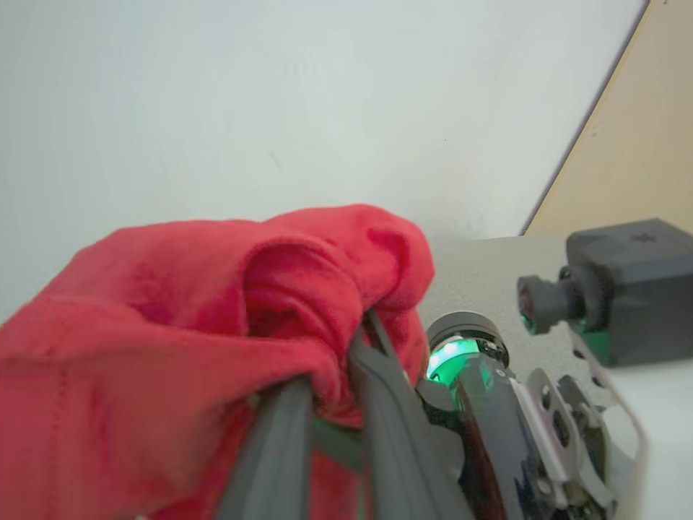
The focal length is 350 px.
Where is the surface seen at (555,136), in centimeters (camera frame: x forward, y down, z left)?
(134.6, -45.9, -77.5)

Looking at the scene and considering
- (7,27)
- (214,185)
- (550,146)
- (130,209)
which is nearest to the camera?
(7,27)

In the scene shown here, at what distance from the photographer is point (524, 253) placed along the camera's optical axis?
2.916 ft

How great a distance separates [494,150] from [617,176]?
374mm

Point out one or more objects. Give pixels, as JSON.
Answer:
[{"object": "clothing", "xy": [168, 325]}]

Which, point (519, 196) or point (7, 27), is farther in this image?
point (519, 196)

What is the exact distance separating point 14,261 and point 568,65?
1556 millimetres

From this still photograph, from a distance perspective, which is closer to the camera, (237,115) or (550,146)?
(237,115)

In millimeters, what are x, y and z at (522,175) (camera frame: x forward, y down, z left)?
(1437, -333, -699)

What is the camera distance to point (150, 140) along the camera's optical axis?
55.7 centimetres

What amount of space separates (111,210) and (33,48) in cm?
23.8

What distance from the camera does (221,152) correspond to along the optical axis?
643 millimetres

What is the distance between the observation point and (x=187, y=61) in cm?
54.0

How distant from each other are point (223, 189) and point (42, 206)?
0.952ft

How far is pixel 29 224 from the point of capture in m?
0.49

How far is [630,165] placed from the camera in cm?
110.0

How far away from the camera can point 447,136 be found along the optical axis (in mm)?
1043

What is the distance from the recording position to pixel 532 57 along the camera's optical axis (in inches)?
42.70
